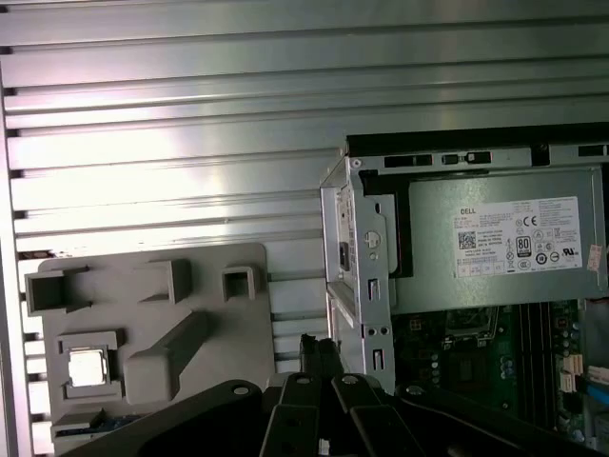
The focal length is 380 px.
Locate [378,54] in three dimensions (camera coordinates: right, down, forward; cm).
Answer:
(7.5, -18.0, 37.3)

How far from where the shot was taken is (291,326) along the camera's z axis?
373 mm

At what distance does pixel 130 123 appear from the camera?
1.202 ft

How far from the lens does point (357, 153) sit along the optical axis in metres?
0.204

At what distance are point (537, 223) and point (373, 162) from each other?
0.106 meters

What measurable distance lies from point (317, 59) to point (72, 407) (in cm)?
41.3

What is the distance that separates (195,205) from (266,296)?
0.113m

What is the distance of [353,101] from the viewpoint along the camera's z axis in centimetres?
37.3

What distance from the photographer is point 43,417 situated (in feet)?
1.205

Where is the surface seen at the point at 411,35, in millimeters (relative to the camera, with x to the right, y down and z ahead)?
(109, -200, 373)

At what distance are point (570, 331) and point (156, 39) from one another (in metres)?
0.496

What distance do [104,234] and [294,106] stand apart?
0.225 m

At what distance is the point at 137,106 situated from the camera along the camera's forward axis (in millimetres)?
366

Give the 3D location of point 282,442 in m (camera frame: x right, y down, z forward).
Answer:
(-0.004, 0.044, 0.080)

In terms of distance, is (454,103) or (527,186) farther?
(454,103)

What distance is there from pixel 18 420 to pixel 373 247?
0.396m

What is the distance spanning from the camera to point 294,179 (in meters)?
0.372

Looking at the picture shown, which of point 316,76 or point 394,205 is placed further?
point 316,76

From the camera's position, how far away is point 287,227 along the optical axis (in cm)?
37.3

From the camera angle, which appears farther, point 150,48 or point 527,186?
point 150,48

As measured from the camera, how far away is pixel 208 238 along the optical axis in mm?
370
